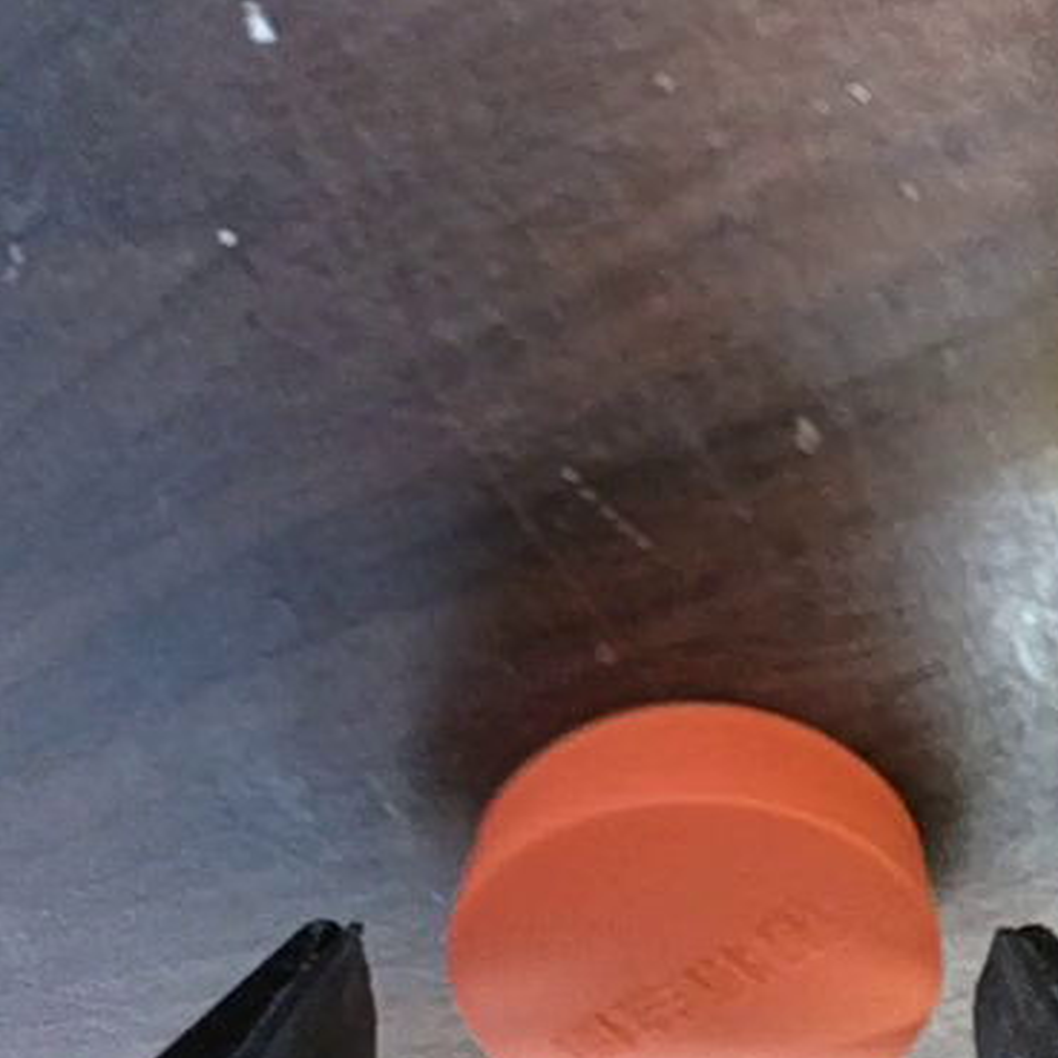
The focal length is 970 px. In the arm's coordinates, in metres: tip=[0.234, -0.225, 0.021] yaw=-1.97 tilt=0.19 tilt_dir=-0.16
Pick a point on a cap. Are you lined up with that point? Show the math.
Cap: pixel (694, 930)
Going straight down, the gripper lands at: (677, 984)
Offset right in the picture ≈ 0.002 m
Offset up in the picture ≈ 0.012 m
Picture right, in the arm's axes = (cos(yaw), sin(yaw)) = (cos(-1.97), sin(-1.97)) = (-0.389, -0.921)
Picture up, in the arm's axes = (-sin(yaw), cos(yaw)) = (0.921, -0.389)
Move = offset right × picture right + offset up × picture up = 0.002 × (-0.389, -0.921) + 0.012 × (0.921, -0.389) = (0.010, -0.007) m
Goal = tip + move = (0.234, -0.225) + (0.010, -0.007) = (0.244, -0.232) m
Length of the move = √(0.010² + (-0.007)²) = 0.012 m
Lined up (within 0.02 m)? 0.012 < 0.02, so yes
